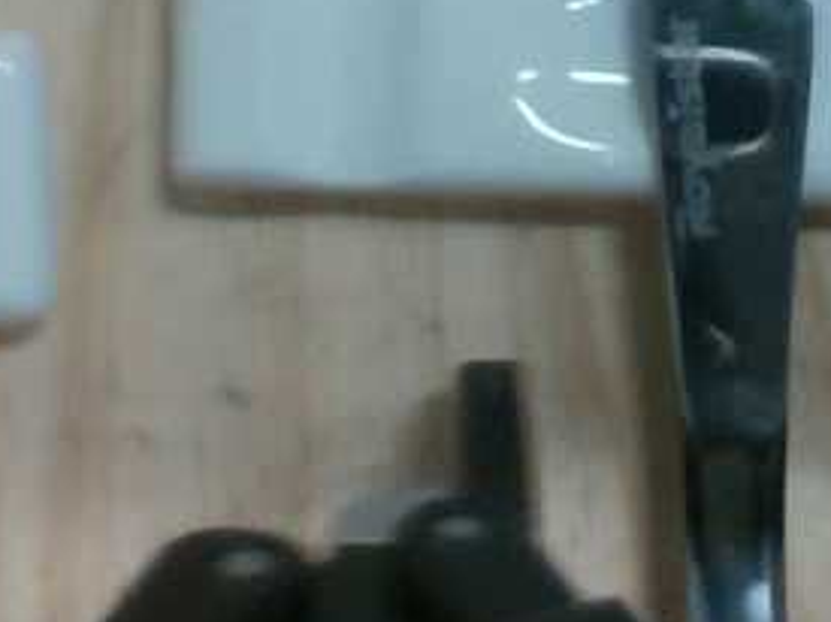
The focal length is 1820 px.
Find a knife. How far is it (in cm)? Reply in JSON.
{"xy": [723, 4], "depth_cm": 20.0}
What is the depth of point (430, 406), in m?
0.212
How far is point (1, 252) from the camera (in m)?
0.209
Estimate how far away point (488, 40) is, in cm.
20.4
